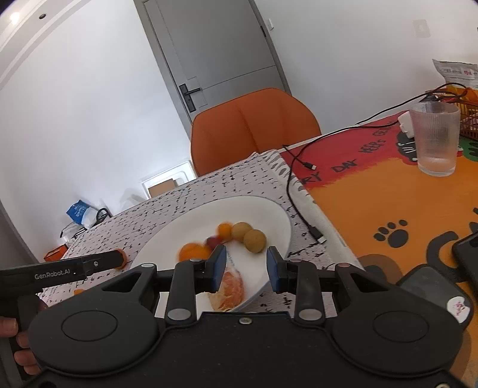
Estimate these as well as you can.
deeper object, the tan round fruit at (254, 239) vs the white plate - the white plate
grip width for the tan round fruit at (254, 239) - 1.0in
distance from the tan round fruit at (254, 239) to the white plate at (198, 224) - 4.2in
